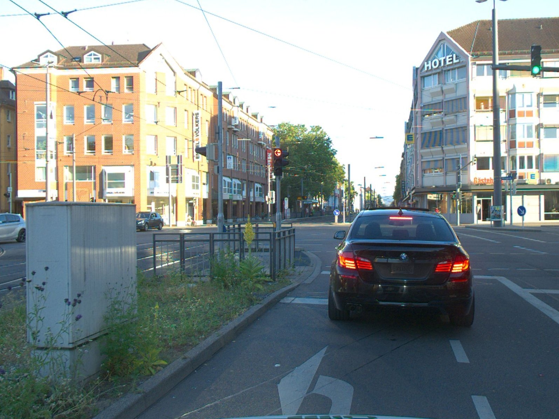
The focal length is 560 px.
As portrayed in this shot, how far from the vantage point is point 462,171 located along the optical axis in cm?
5843

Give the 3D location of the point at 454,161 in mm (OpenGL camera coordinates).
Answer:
(18532, 4821, -59063)

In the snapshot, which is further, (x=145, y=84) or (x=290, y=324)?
(x=145, y=84)

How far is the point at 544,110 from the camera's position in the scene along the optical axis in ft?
187

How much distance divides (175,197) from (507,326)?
60273 millimetres

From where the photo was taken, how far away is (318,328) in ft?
23.4

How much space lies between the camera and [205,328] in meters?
6.59

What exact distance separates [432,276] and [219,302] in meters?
3.28

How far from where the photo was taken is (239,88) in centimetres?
1938

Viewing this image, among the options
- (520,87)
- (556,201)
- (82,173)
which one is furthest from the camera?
(82,173)

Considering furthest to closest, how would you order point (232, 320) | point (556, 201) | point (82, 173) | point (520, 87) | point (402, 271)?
point (82, 173) → point (556, 201) → point (520, 87) → point (232, 320) → point (402, 271)

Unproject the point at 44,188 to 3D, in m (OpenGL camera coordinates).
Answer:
(-25.86, 2.24, -63.32)

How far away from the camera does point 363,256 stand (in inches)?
261

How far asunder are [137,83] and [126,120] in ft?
20.3

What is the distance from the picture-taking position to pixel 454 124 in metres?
59.0

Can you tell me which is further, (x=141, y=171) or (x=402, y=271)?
(x=141, y=171)

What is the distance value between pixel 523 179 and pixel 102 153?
4536 centimetres

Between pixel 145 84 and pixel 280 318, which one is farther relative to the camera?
pixel 145 84

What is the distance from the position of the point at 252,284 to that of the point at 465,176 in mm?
52094

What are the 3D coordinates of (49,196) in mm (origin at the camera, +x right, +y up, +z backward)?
(-20637, 1147, -51602)

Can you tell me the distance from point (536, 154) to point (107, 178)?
45.7 meters

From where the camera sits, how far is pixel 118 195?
6278cm

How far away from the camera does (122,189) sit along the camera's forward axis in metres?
62.8
